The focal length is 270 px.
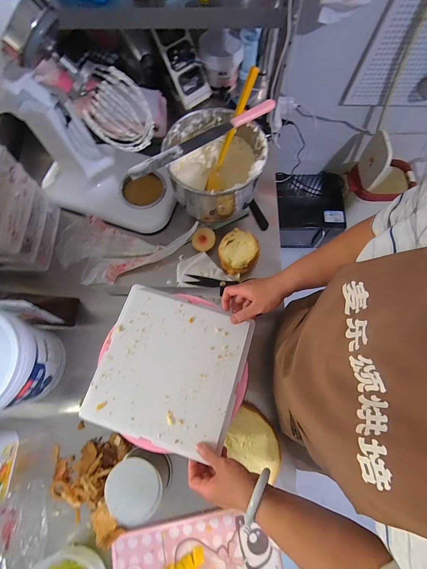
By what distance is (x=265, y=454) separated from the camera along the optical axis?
0.562 m

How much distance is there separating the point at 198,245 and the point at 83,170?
0.346m

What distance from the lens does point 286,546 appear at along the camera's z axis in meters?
0.365

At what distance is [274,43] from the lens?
2.668 ft

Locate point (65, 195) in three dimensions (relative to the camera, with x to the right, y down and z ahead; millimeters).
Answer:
(-410, -247, 753)

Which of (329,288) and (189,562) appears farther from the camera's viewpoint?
(189,562)

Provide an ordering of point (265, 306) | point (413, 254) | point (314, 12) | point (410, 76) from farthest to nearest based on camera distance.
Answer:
point (410, 76) → point (314, 12) → point (265, 306) → point (413, 254)

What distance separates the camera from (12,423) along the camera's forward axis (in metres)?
0.650

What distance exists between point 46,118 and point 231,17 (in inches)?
18.08

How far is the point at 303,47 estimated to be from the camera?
2.742ft

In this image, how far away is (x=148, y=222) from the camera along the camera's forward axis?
2.505 feet

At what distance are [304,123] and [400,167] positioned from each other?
0.534 meters

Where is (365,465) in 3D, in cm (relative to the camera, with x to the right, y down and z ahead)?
(14.3, 17.1, 25.6)

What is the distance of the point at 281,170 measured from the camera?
1278 millimetres

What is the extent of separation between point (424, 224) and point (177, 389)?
1.440 ft

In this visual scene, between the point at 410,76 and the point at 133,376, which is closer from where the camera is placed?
the point at 133,376

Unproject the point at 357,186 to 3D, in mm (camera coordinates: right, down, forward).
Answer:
(637, -437, 1206)

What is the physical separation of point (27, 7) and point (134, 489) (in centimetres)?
80.4

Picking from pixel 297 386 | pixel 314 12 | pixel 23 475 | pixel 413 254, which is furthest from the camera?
pixel 314 12

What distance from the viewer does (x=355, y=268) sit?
321 millimetres

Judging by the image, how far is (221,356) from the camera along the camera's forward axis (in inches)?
20.46

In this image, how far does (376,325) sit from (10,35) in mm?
647

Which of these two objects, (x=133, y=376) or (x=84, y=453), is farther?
(x=84, y=453)
